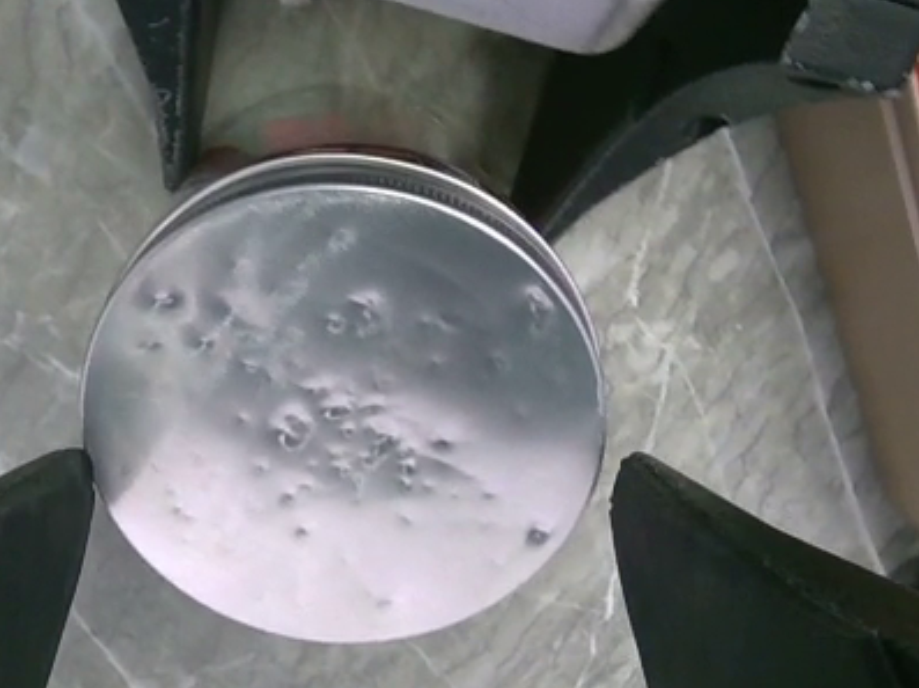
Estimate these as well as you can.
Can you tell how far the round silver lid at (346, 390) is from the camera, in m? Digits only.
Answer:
0.14
